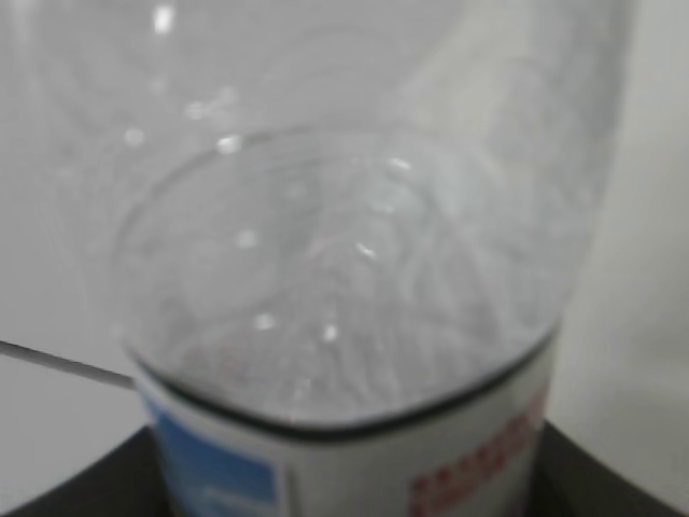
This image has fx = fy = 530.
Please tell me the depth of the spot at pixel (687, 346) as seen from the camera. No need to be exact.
17 cm
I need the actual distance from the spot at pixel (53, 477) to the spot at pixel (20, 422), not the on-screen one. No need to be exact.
4 cm
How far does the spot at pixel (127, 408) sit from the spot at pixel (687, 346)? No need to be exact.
30 cm
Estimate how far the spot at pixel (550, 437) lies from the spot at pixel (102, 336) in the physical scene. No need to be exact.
29 cm
